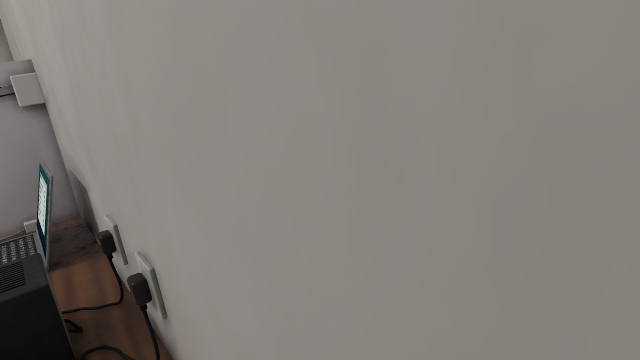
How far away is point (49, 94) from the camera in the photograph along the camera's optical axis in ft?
4.11

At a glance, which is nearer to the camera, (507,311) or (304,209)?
(507,311)

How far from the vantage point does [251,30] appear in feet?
0.77

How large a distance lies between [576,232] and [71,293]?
1104mm

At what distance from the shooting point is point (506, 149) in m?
0.13

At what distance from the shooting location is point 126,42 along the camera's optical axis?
43.9cm

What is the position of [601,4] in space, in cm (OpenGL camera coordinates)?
(6.1, 3.8, -10.1)

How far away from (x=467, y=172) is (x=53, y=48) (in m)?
0.98

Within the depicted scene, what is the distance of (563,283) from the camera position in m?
0.13

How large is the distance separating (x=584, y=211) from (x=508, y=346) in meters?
0.06

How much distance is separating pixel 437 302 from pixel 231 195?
0.19 metres

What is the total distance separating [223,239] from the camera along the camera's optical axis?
366 millimetres

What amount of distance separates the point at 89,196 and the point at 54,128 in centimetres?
44.1

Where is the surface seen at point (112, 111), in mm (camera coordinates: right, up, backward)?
(-263, 87, -592)

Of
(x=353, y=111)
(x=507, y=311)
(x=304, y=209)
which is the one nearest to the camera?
(x=507, y=311)

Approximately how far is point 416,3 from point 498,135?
0.05 meters

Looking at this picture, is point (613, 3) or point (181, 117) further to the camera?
point (181, 117)

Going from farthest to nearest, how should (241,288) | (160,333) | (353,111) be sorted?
1. (160,333)
2. (241,288)
3. (353,111)

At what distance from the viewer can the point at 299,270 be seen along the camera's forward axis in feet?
0.87

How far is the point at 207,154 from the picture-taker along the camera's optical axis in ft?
1.12

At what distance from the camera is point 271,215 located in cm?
27.7

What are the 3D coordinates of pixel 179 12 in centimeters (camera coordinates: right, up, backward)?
(-9.2, 11.0, -30.6)

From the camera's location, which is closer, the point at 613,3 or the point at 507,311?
the point at 613,3
